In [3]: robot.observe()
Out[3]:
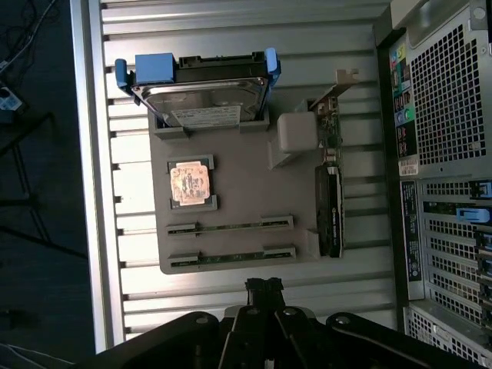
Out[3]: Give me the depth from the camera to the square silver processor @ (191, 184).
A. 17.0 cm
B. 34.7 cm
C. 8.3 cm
B
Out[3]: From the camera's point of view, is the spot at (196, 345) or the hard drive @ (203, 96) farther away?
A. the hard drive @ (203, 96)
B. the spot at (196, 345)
A
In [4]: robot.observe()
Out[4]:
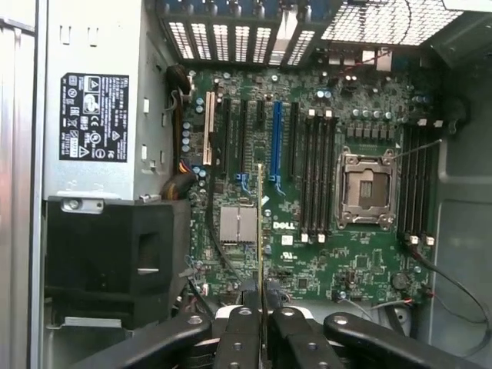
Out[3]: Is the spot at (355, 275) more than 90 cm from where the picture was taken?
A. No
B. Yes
A
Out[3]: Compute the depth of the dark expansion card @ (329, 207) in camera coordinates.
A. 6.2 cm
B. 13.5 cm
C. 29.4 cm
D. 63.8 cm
C
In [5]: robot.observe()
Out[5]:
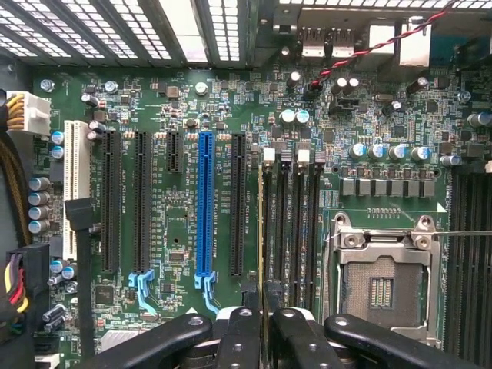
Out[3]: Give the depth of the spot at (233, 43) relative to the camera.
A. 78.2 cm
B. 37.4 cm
B
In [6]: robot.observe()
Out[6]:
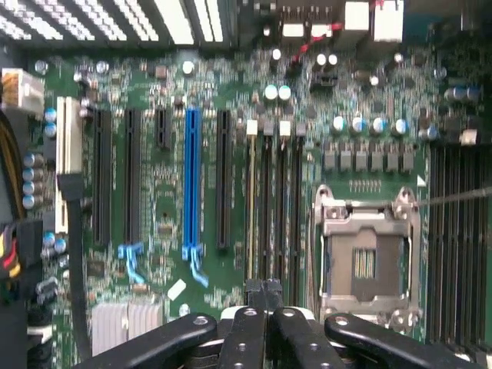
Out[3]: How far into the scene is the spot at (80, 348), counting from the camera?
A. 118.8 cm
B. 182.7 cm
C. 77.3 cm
A
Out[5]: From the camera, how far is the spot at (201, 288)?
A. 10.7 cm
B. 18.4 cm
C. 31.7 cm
B
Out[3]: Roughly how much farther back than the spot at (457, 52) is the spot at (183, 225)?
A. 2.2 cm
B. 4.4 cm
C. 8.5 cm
C
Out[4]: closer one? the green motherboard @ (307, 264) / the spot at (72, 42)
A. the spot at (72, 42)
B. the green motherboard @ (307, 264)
A
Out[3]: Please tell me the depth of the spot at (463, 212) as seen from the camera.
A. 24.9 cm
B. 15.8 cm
A
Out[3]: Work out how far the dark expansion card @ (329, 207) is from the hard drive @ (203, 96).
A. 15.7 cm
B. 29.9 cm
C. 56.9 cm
A
